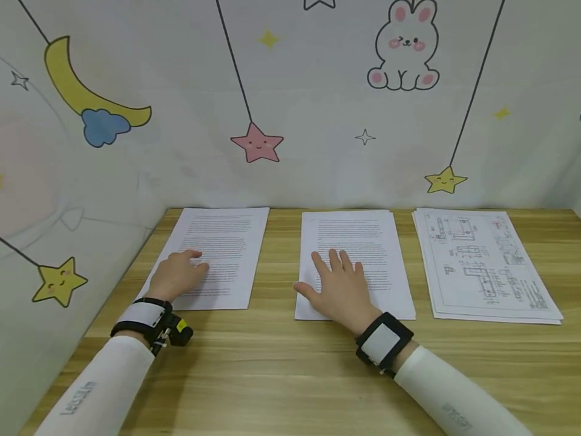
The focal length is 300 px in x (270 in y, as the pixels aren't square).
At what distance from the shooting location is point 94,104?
600mm

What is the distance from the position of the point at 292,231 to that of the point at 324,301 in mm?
270

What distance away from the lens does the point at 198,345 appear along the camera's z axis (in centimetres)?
51.2

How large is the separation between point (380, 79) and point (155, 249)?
595 millimetres

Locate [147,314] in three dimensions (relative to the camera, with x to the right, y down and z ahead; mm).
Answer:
(-193, 146, 436)

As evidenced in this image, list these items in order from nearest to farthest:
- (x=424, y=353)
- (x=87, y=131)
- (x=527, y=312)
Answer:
(x=424, y=353) < (x=527, y=312) < (x=87, y=131)

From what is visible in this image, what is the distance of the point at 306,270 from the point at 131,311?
0.299 metres

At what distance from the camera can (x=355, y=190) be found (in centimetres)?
70.8

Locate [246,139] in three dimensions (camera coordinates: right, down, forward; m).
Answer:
(-0.087, -0.174, 0.613)

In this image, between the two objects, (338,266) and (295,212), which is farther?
(295,212)

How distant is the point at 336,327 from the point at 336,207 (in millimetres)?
356

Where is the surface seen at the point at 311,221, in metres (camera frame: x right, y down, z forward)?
(0.051, 0.010, 0.702)

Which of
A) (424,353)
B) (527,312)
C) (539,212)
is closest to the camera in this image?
(424,353)

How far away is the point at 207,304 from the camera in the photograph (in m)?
0.570

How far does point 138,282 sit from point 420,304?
0.544m

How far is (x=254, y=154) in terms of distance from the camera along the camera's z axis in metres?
0.636

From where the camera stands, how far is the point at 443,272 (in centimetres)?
55.6

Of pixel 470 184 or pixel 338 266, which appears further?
pixel 470 184

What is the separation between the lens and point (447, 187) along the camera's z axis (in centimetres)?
63.4

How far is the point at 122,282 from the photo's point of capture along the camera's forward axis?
2.087 feet

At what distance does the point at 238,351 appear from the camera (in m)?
0.493

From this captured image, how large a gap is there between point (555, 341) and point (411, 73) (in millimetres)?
544
